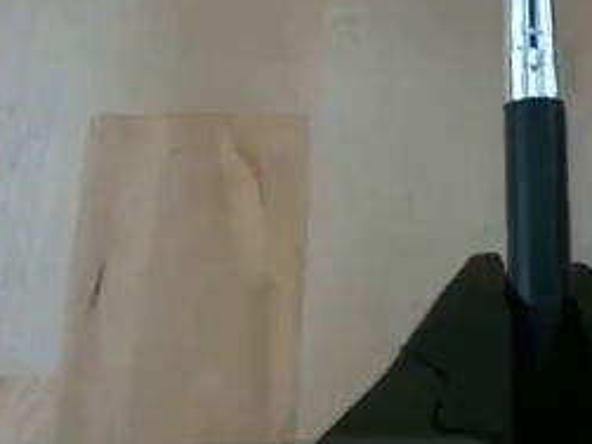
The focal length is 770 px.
The camera is separated from the brush @ (529, 12) by 10 cm.
Ranking pixel (463, 419) and pixel (5, 390) by depth, the farther comes out as pixel (5, 390).
Given pixel (477, 395) and pixel (314, 128), the farther one from the lens is pixel (314, 128).
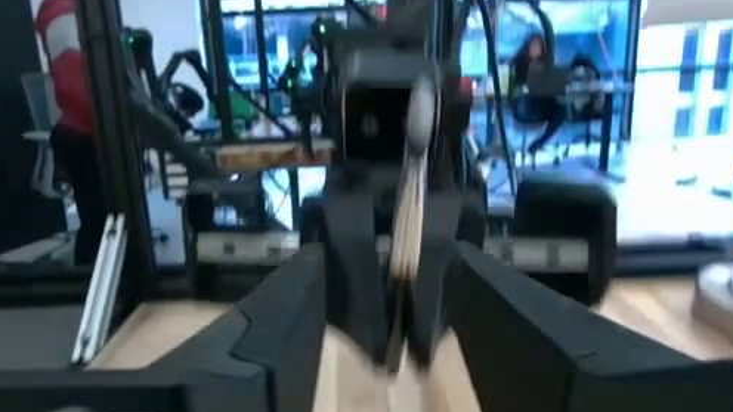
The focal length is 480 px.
The camera is separated from pixel (254, 343) by 6 cm.
Ranking pixel (618, 177) and pixel (5, 179) by depth, the farther comes out as pixel (618, 177).
Given pixel (593, 34) and pixel (449, 234), the farther one from the lens is pixel (593, 34).
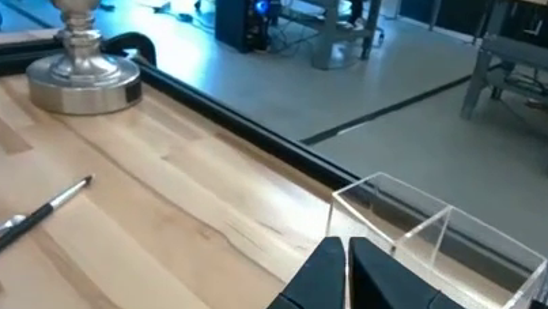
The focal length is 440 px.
The camera is separated from pixel (136, 22) by 398 cm.
Ranking pixel (177, 213) and pixel (348, 26) by depth, the farther comes out as pixel (348, 26).
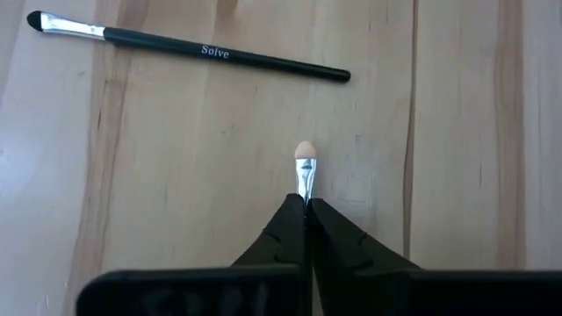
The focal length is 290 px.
The camera is separated from the small brush @ (305, 171) by 11 cm.
